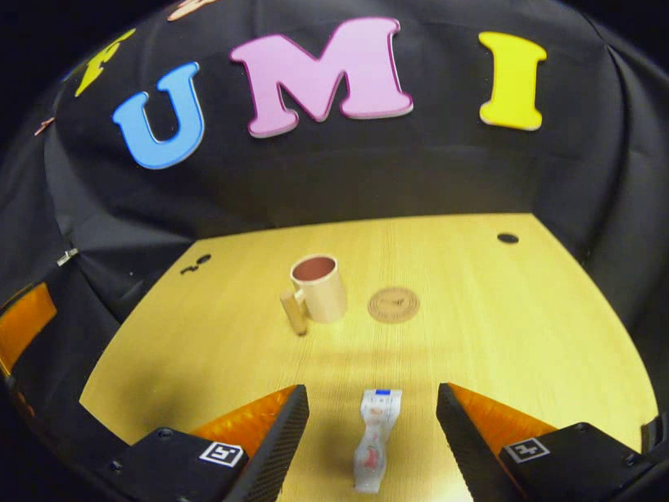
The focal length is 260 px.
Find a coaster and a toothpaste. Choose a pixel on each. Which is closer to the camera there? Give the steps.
Coaster: pixel (393, 304), depth: about 44.7 cm
Toothpaste: pixel (375, 440), depth: about 25.0 cm
Compare the depths: 25.0 < 44.7
Answer: toothpaste
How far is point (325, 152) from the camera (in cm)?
53.9
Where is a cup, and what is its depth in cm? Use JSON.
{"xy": [319, 290], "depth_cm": 39.8}
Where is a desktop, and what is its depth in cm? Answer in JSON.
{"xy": [531, 341], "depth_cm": 32.0}
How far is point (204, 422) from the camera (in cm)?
28.8
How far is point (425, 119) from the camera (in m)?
0.468
